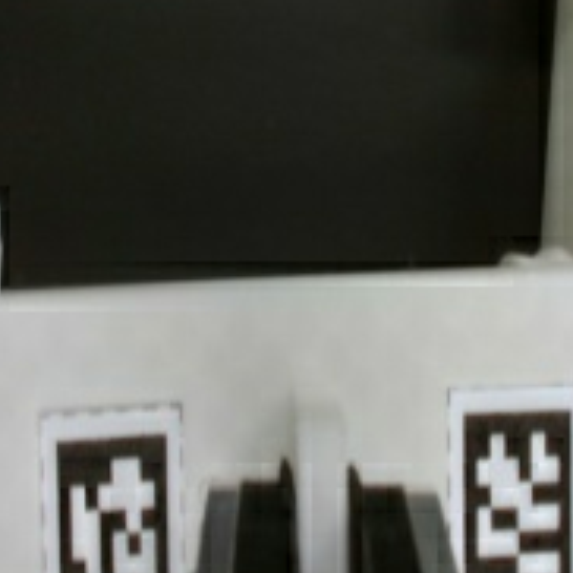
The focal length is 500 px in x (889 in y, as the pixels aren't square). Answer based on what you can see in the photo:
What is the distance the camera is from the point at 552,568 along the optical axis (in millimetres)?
114

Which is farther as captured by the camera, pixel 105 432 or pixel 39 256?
pixel 39 256

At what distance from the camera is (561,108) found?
0.473 feet

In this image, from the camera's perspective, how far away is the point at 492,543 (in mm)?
113

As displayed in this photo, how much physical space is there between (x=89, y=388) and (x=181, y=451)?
21mm

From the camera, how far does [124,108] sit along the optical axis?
14.2 cm

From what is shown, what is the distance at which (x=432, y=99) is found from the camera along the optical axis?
148mm

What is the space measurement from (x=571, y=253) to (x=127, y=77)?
128 mm

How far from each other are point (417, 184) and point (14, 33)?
118mm

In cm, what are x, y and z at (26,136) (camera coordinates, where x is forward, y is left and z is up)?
(14.1, 7.3, 2.4)

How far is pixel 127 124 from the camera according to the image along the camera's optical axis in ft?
0.468

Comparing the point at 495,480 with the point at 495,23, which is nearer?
the point at 495,480

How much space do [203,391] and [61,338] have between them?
0.031m

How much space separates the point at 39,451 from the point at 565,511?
0.117 m

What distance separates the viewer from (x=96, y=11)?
5.51 inches

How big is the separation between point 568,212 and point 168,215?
0.374ft

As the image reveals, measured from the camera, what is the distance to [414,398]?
0.364 feet

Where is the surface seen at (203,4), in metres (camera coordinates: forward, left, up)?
(0.142, 0.024, 0.046)

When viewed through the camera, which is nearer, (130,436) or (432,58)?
(130,436)

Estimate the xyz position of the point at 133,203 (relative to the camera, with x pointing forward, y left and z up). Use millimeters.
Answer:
(144, 44, 14)

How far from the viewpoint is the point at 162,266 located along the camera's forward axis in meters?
0.146
